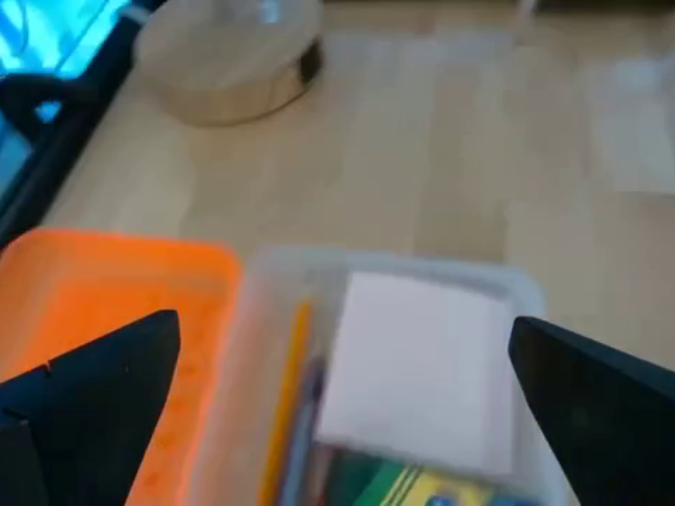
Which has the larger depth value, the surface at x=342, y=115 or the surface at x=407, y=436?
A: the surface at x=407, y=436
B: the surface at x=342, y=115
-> B
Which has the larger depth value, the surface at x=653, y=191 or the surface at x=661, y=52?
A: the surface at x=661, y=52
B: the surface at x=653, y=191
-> A
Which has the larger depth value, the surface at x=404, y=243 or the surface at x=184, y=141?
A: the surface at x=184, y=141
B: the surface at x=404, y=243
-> A
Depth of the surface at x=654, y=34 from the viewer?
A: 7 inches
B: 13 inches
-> B
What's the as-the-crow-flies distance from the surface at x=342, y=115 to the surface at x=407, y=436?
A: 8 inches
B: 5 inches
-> A
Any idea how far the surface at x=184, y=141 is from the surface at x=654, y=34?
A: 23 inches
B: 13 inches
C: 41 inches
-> B
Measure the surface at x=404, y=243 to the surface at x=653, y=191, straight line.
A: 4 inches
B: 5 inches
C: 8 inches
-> B
